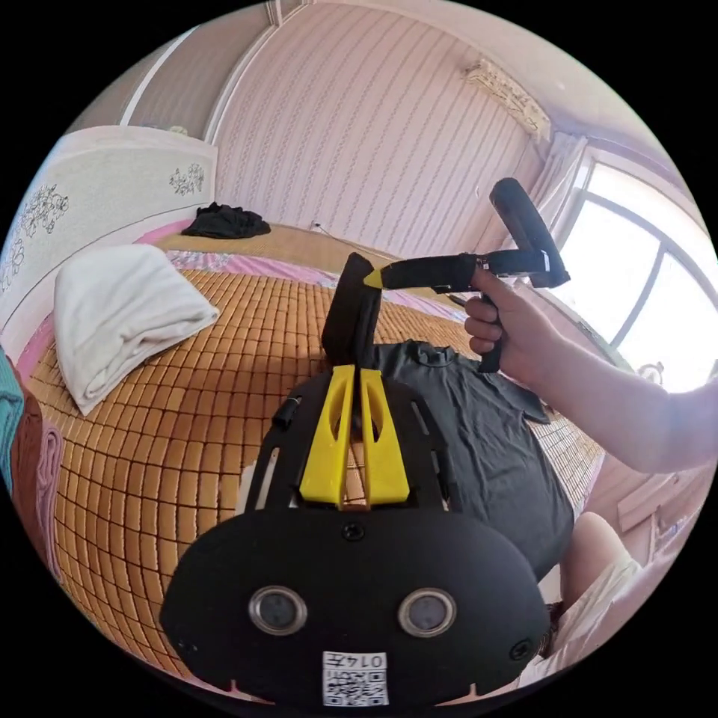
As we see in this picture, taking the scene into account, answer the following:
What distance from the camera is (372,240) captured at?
65.14 inches

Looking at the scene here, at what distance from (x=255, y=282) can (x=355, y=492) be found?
0.622m

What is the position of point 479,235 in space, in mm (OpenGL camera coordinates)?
(1211, 1359, -1768)

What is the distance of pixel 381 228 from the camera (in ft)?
5.225

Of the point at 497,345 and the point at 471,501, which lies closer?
the point at 497,345

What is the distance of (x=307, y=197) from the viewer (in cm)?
128.2

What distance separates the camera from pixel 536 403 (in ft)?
2.142

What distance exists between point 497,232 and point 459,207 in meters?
0.598

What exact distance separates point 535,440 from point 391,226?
1.839 m

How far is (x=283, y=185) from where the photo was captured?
116.9cm

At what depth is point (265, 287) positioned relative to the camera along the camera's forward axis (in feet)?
1.870

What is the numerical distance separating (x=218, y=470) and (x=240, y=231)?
1.209 meters

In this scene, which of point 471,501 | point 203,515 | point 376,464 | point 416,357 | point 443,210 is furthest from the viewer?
point 443,210

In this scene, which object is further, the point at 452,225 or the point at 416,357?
the point at 452,225

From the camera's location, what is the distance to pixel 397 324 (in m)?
0.680

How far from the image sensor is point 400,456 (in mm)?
72

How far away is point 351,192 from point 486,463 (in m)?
1.866

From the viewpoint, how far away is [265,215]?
51.05 inches

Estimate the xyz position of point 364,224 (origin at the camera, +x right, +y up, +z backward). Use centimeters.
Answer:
(1.1, 118.2, -154.2)

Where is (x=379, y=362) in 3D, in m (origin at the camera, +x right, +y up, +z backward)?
(0.037, 0.009, -0.478)

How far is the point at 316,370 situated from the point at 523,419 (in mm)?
593

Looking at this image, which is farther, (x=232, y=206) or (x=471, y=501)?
(x=232, y=206)

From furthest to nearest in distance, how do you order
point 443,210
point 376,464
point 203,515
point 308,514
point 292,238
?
point 443,210
point 292,238
point 203,515
point 376,464
point 308,514
